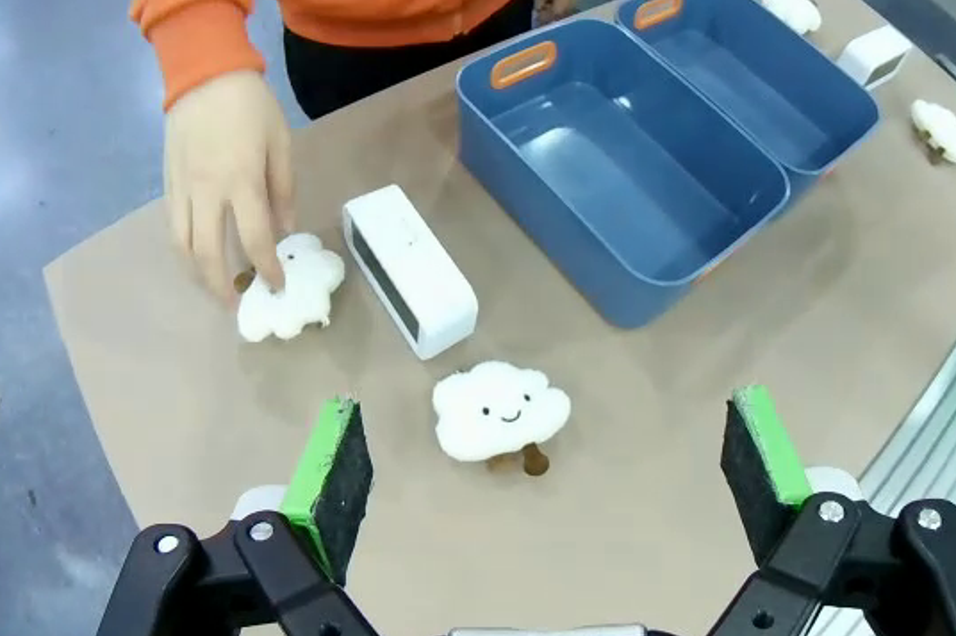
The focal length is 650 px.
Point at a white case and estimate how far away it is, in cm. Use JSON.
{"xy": [423, 289], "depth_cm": 46.6}
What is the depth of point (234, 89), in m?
0.38
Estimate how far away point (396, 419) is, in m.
0.48
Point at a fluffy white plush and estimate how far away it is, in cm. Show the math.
Position in the image: (498, 407)
Edge pixels: (437, 424), (561, 390)
Size in the image = sqrt((561 - 437)**2 + (424 - 390)**2) = 129 px
Actual size ~ 9.6 cm
Depth = focal length * actual size / size in the image = 650 * 9.6 / 129 = 48.4 cm
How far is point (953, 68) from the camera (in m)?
2.52
